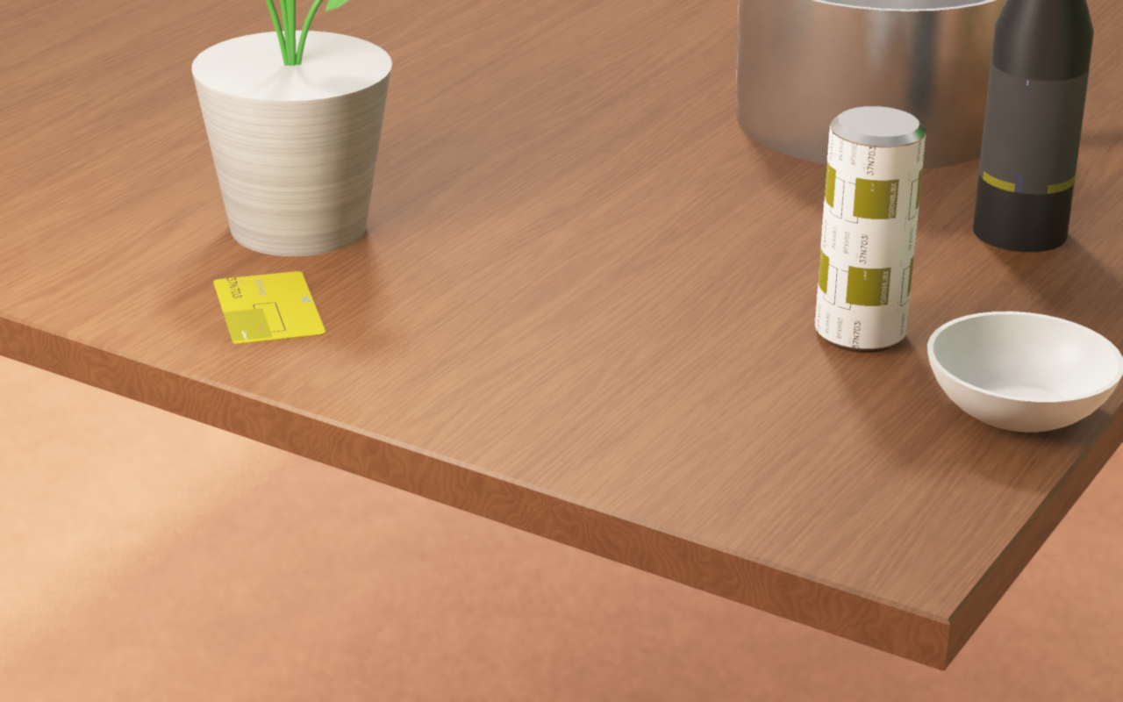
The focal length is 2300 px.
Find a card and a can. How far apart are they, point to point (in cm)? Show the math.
Card: at (268, 307), depth ≈ 136.4 cm
Can: at (869, 228), depth ≈ 128.6 cm
Offset in the image plane ≈ 34.8 cm
Depth offset = 136.4 − 128.6 = 7.8 cm
Total distance = √(offset in the image plane² + depth offset²) = √(34.8² + 7.8²) = 35.7 cm
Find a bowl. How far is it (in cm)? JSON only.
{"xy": [1024, 368], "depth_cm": 129.4}
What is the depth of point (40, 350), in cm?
134.7
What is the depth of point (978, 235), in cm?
146.9
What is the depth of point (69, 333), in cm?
133.3
